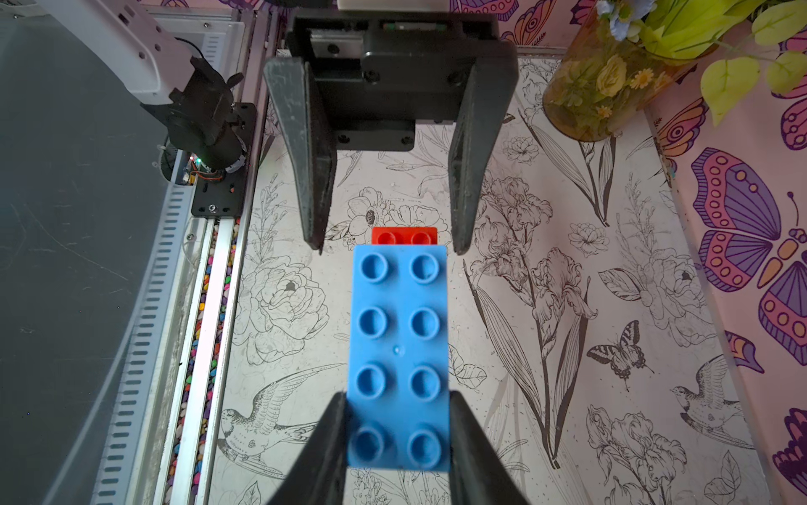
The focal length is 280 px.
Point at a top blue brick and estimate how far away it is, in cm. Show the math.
Pixel: (399, 312)
Edge pixels: (349, 358), (448, 357)
Apparent span = sqrt((448 - 349)^2 + (358 - 357)^2) = 99 px
True span: about 3.0 cm
Distance from the camera = focal length * true span / apparent span = 280 * 3.0 / 99 = 8.5 cm
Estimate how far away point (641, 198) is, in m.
0.480
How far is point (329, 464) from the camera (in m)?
0.069
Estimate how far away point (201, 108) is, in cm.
34.1
